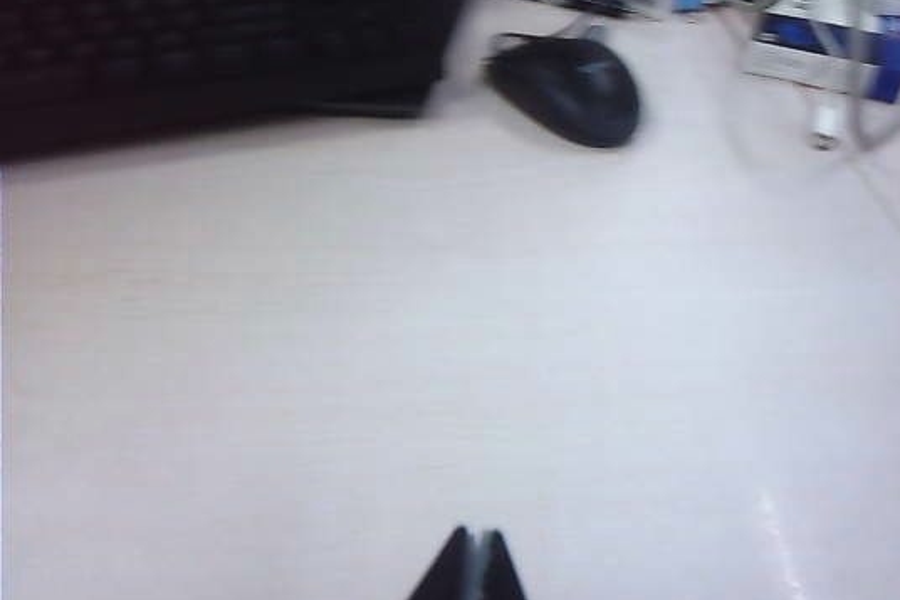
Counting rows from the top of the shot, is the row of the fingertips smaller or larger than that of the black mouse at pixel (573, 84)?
larger

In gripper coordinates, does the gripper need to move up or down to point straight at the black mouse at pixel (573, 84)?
down

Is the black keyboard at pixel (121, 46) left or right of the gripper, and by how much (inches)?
8 inches left

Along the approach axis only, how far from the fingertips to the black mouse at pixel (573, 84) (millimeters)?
329 millimeters

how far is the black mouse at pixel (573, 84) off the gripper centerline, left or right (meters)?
0.02 meters right

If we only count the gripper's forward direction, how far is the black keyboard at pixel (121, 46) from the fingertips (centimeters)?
31 centimeters

